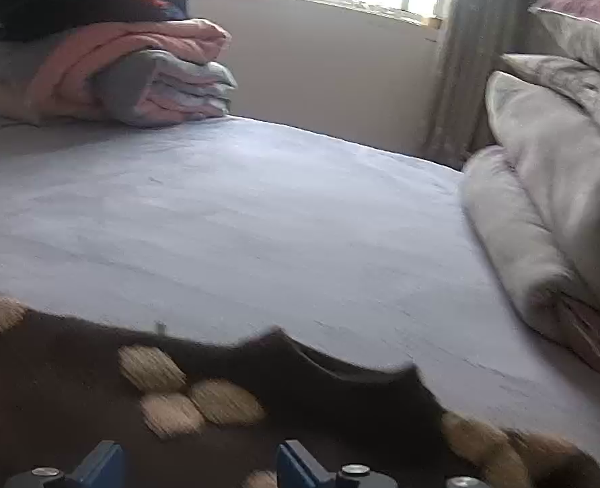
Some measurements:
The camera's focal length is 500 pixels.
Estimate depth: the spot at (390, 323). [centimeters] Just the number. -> 50.2
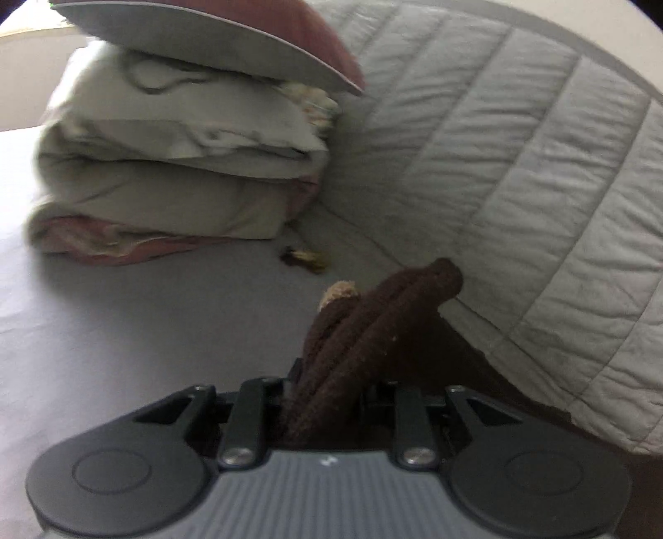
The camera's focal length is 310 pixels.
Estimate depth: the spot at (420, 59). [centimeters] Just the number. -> 44.5
